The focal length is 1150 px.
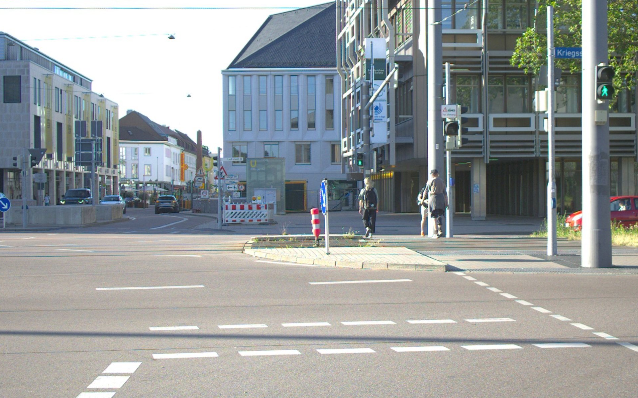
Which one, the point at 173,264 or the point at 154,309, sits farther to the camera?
the point at 173,264

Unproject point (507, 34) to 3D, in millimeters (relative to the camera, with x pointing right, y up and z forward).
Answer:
(9171, 7958, 55815)

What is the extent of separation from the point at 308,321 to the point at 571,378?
391 cm

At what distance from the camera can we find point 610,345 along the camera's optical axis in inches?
426

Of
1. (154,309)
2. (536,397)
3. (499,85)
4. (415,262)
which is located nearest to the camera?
(536,397)

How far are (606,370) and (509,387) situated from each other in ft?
4.43

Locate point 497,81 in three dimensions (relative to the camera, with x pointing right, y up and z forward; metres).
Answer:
(8.52, 5.54, 54.61)

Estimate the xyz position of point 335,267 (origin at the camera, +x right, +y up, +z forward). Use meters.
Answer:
(0.27, -1.11, 18.69)

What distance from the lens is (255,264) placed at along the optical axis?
19.1 metres

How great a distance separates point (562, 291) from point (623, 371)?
5.88 meters

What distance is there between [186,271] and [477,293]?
5.11 m

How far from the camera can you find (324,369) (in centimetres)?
922

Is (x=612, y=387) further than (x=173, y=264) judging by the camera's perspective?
No

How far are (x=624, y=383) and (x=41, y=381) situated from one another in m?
4.40

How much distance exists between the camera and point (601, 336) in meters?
11.2

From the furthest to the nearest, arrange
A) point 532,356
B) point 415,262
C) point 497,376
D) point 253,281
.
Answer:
point 415,262 → point 253,281 → point 532,356 → point 497,376

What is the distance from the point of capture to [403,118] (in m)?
56.0

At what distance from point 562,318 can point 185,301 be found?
455cm

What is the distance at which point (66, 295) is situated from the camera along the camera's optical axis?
48.3 feet

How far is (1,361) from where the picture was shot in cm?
954

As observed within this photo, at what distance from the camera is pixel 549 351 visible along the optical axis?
34.1ft

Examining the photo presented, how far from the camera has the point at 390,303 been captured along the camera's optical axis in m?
13.8

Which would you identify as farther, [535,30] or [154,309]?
[535,30]
